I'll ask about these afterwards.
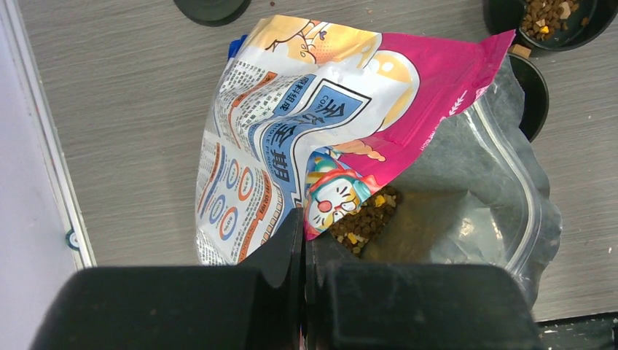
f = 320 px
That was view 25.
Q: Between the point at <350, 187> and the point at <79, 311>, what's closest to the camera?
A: The point at <79, 311>.
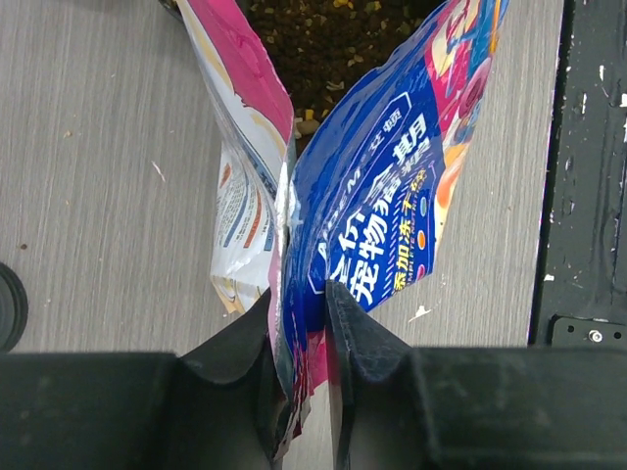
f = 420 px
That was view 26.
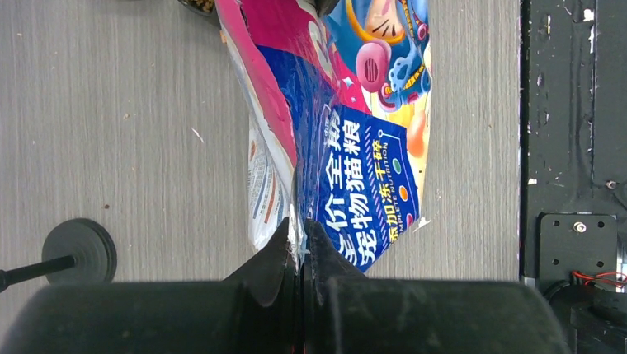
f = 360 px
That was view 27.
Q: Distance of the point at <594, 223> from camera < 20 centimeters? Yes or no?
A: No.
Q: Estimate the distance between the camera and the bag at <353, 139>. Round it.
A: ~21 centimeters.
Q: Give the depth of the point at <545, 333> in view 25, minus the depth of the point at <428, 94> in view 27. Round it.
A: 18 centimeters.
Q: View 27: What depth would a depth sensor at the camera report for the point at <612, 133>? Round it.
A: ~37 centimeters.
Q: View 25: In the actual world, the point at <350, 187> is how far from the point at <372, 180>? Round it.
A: ~1 centimeter.
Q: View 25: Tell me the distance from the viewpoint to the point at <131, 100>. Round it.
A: ~43 centimeters.
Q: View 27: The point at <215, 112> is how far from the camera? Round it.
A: ~45 centimeters.
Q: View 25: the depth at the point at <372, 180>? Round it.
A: ~12 centimeters.
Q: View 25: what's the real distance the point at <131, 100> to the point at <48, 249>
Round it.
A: ~27 centimeters.
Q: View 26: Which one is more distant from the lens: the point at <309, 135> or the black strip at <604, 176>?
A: The black strip at <604, 176>.
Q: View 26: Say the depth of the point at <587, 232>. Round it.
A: ~39 centimeters.
